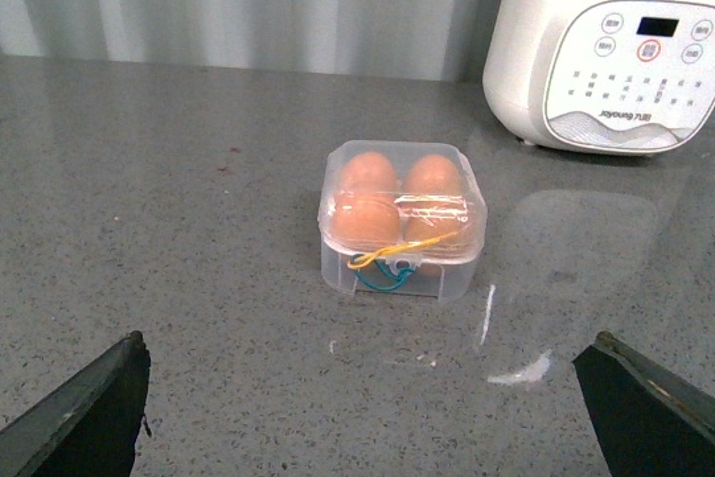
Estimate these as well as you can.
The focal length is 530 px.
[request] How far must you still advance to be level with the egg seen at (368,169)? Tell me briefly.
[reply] 247 millimetres along the approach axis.
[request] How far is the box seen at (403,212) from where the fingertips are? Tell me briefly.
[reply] My estimate: 215 millimetres.
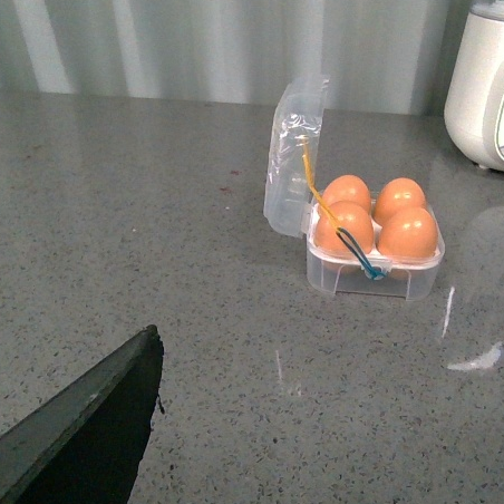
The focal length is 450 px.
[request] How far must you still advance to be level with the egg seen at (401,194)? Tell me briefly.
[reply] 241 millimetres along the approach axis.
